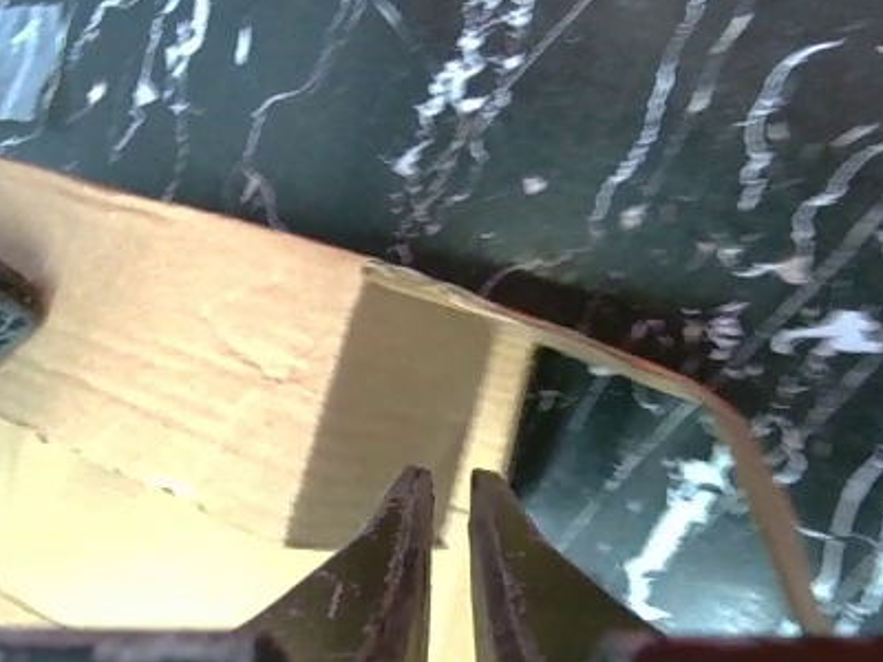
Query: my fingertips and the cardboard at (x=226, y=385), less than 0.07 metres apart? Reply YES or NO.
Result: YES
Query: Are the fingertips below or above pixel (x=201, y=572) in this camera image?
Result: above
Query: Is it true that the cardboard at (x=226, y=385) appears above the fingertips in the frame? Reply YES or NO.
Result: YES
